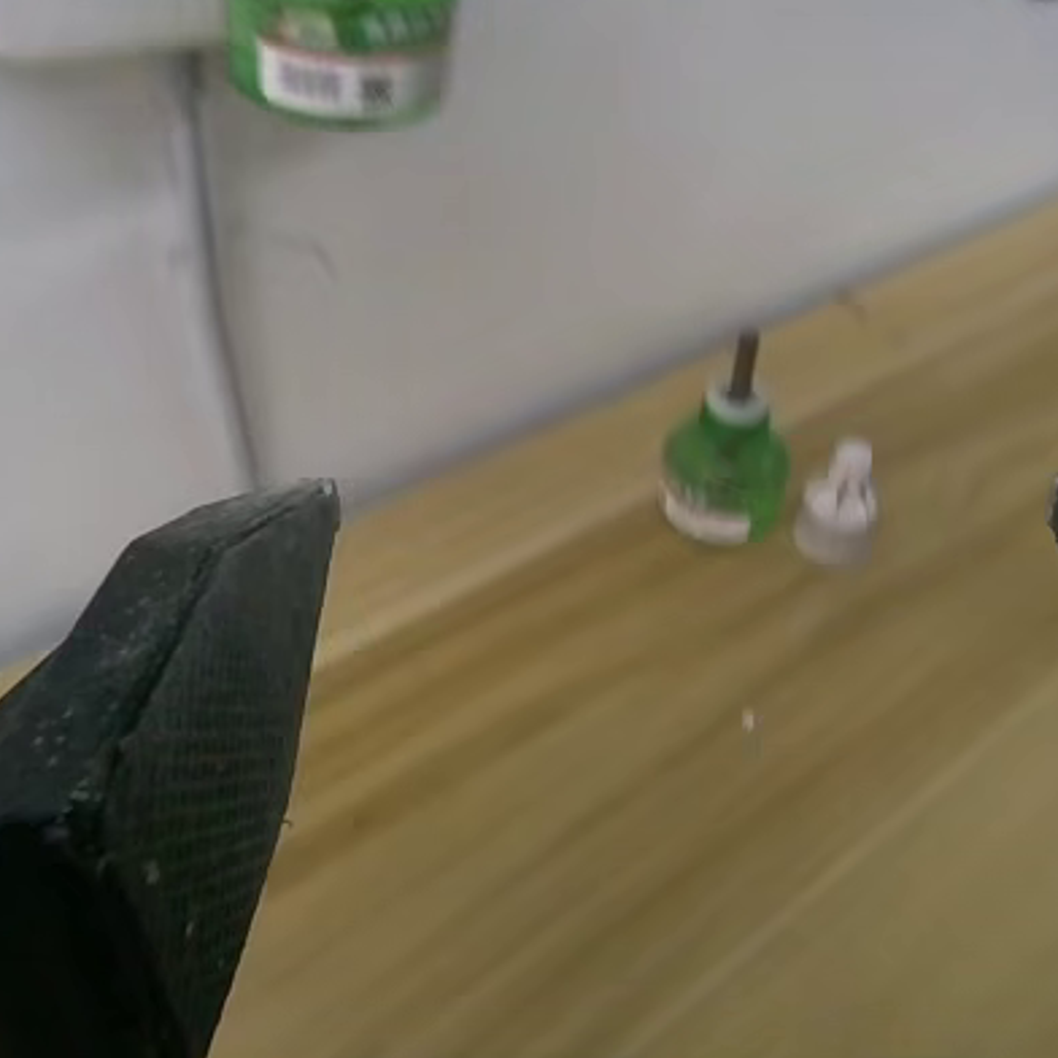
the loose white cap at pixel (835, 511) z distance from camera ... 368 mm
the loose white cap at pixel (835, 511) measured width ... 25 mm
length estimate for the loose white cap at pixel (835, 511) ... 41 mm
